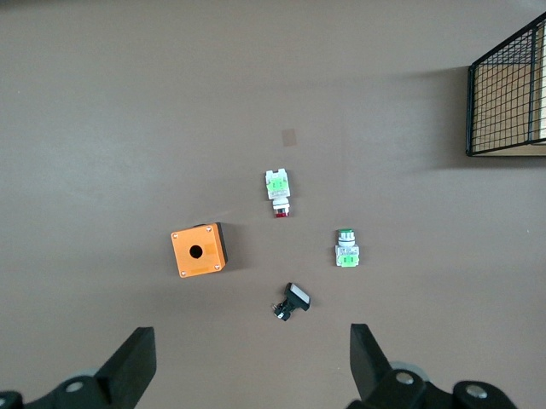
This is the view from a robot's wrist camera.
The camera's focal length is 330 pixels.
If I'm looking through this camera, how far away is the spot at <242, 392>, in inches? About 24 inches.
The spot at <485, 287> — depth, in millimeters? About 589 millimeters.
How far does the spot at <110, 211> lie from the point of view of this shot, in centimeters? About 60 centimeters.
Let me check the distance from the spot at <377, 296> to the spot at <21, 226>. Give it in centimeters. About 67 centimeters.
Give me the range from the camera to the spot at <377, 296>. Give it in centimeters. About 60 centimeters.
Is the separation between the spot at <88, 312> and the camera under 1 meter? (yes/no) Yes.
